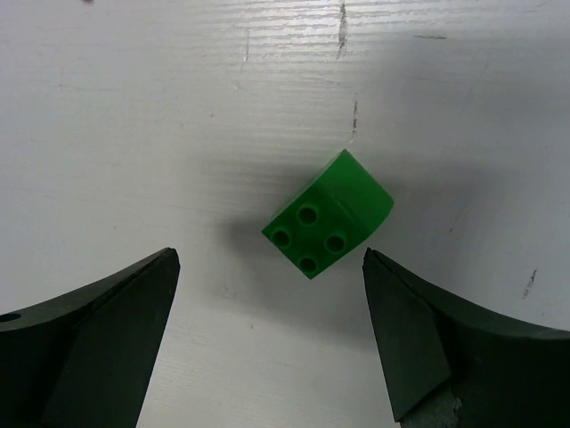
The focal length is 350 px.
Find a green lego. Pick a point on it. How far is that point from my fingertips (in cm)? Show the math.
Where the fingertips would meet: at (270, 258), depth ~ 14.9 cm
Green lego: at (343, 205), depth ~ 14.1 cm
Ahead = object depth - fingertip depth = 14.1 - 14.9 = -0.8 cm
Right of the fingertips ~ 3.0 cm
Down from the fingertips ~ -2.2 cm
Straight-line distance = sqrt(ahead**2 + right**2 + down**2) = sqrt((-0.8)**2 + 3.0**2 + (-2.2)**2) = 3.8 cm
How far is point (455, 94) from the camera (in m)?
0.129
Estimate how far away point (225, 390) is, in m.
0.233
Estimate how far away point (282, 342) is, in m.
0.201
